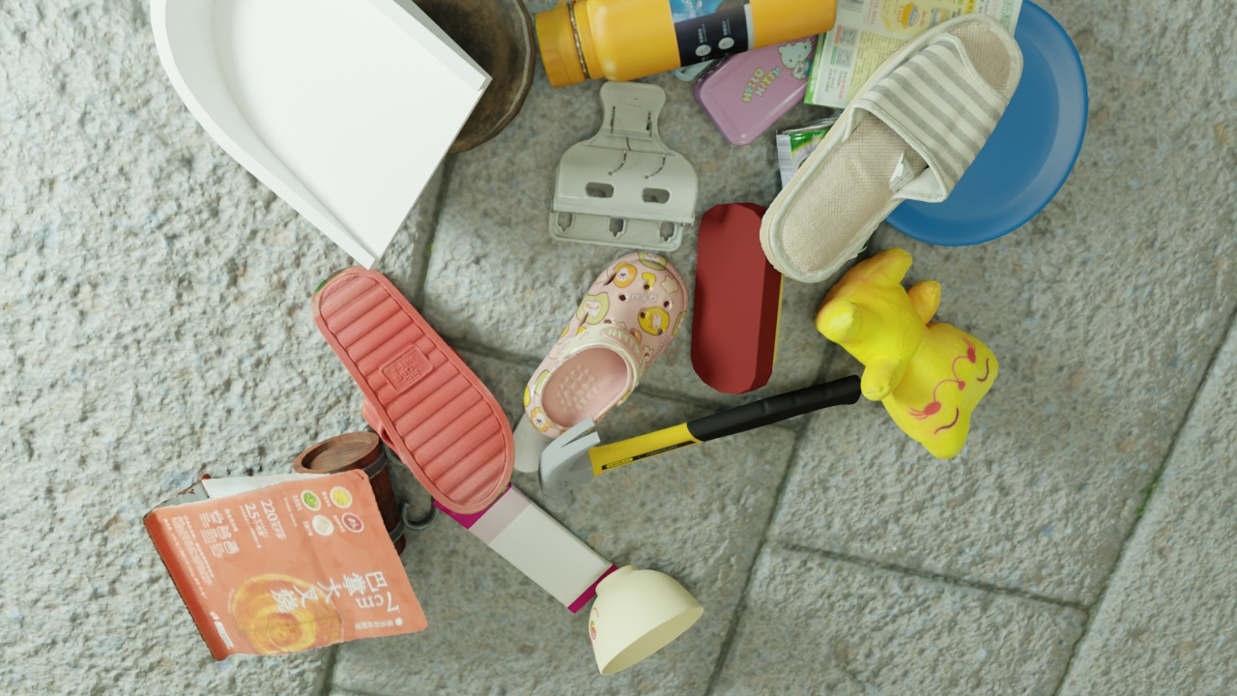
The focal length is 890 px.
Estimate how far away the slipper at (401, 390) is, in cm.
80.5
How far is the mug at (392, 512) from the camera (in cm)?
83.5
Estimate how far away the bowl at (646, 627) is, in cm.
88.4
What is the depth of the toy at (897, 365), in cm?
83.3
